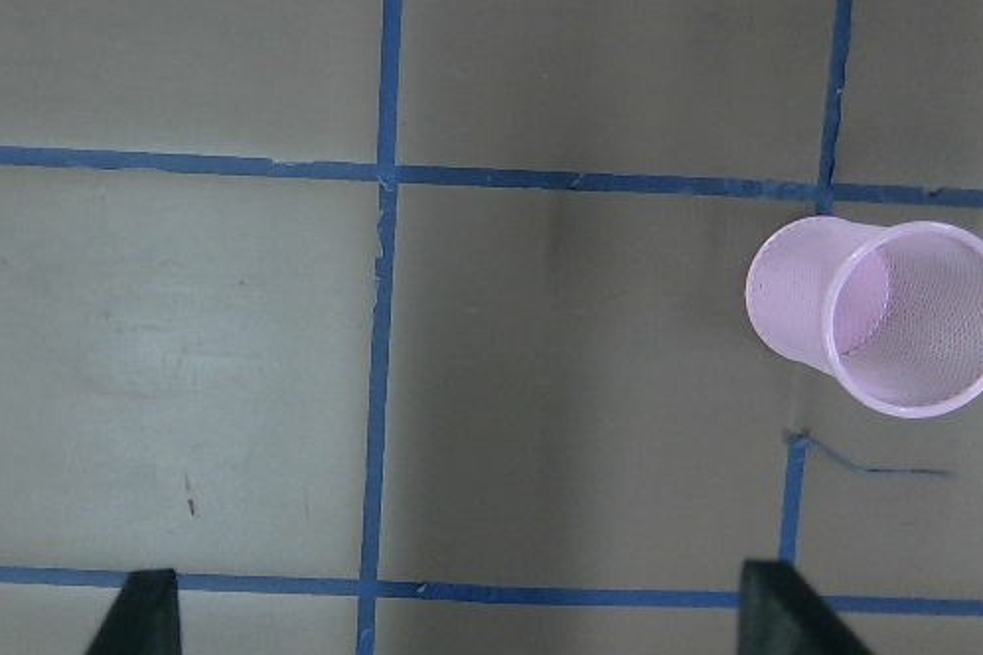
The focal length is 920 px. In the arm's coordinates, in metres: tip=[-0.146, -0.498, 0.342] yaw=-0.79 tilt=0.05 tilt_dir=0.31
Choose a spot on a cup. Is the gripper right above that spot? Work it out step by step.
Cup: at (879, 318)
Where the gripper would land: (396, 315)
Offset right in the picture ≈ 0.270 m
Offset up in the picture ≈ -0.009 m
Picture right, in the arm's axes = (cos(yaw), sin(yaw)) = (cos(-0.79), sin(-0.79)) = (0.704, -0.710)
Picture up, in the arm's axes = (-sin(yaw), cos(yaw)) = (0.710, 0.704)
Move = offset right * picture right + offset up * picture up = 0.270 * (0.704, -0.710) + (-0.009) * (0.710, 0.704) = (0.184, -0.198) m
Goal = tip + move = (-0.146, -0.498) + (0.184, -0.198) = (0.038, -0.696) m
Length of the move = sqrt(0.184^2 + (-0.198)^2) = 0.270 m
Lined up (within 0.02 m)? 0.270 >= 0.02, so no
